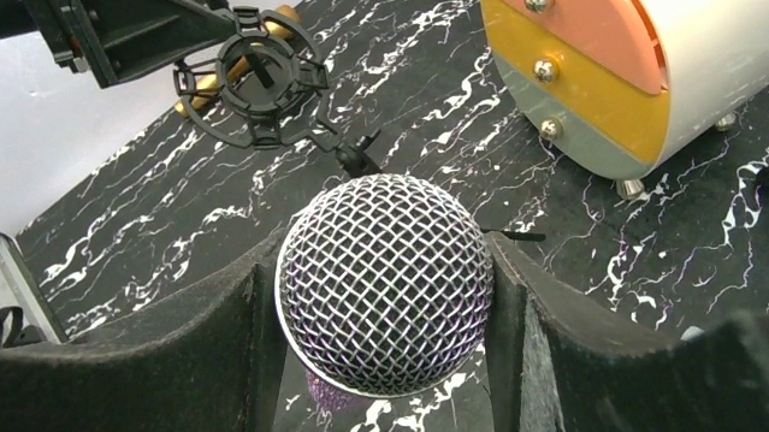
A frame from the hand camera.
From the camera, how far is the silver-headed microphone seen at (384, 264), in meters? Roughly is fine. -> around 0.10 m
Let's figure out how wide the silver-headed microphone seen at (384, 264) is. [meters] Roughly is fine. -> around 0.05 m
